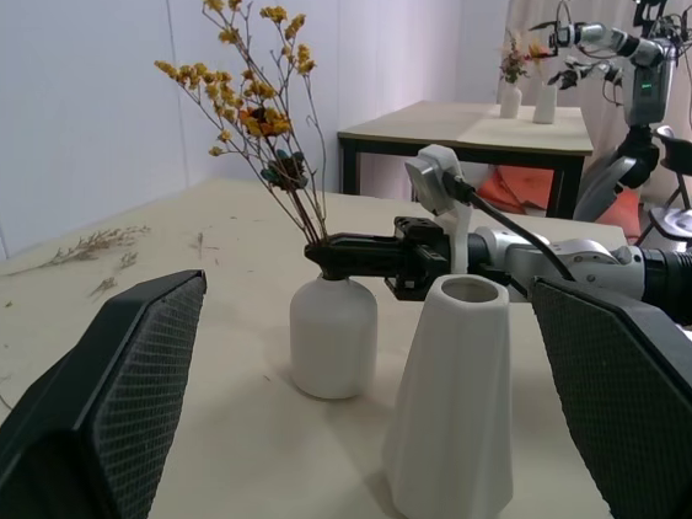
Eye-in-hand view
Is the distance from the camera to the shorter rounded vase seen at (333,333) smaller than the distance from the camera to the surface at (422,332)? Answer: No.
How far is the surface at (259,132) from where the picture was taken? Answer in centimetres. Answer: 30.8 centimetres.
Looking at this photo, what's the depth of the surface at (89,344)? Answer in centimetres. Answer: 6.8 centimetres.
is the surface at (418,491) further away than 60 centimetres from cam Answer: No.
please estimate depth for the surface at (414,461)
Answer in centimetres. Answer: 26.8 centimetres.
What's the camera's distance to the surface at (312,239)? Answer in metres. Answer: 0.359 metres.
